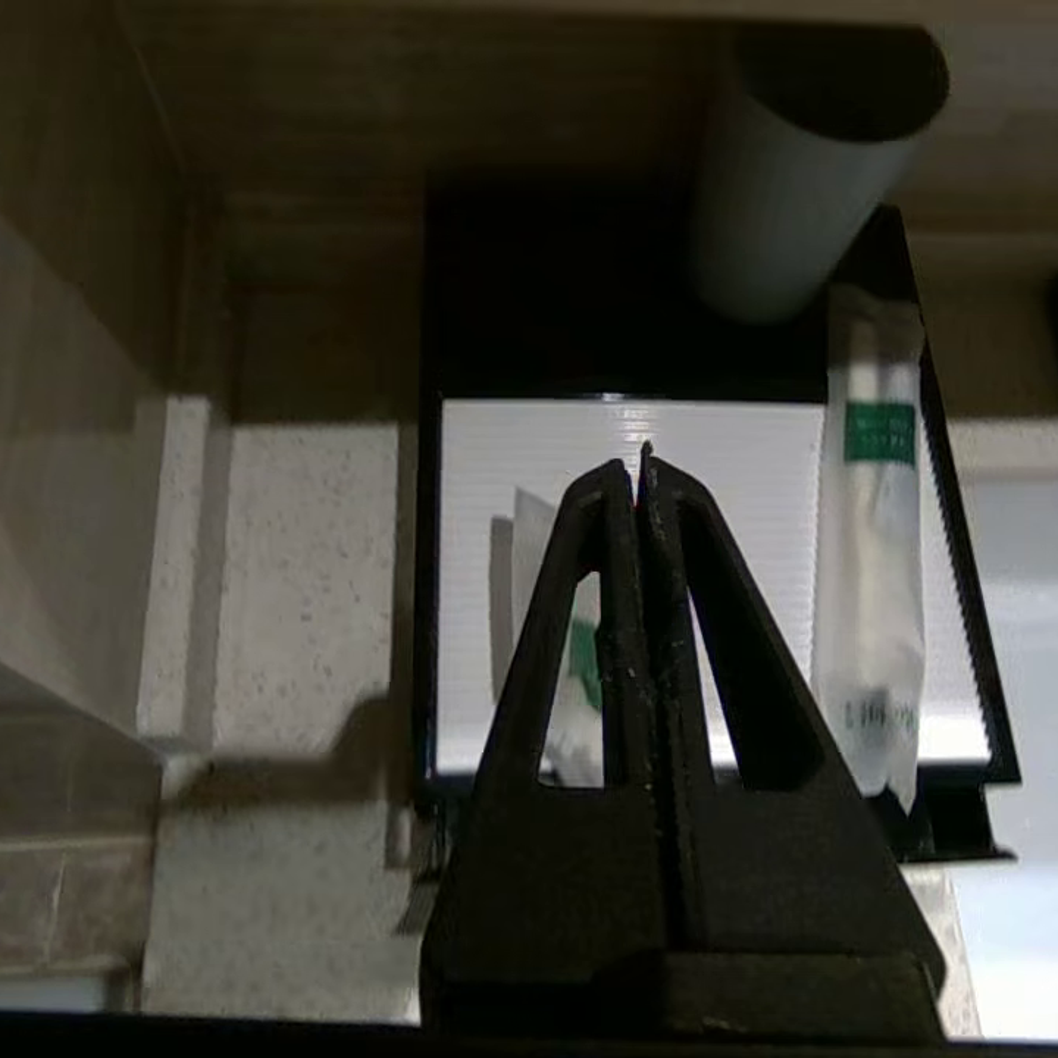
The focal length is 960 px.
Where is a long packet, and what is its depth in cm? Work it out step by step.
Position in the image: (870, 589)
Opposite edges: (817, 548), (920, 552)
Size in pixels = √((920 - 817)² + (552 - 548)²) = 103 px
Physical size ≈ 3.9 cm
Depth = focal length × physical size / size in pixels = 960 × 3.9 / 103 = 36.3 cm
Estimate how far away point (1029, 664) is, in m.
0.576
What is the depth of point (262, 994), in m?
0.347
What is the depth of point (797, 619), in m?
0.353
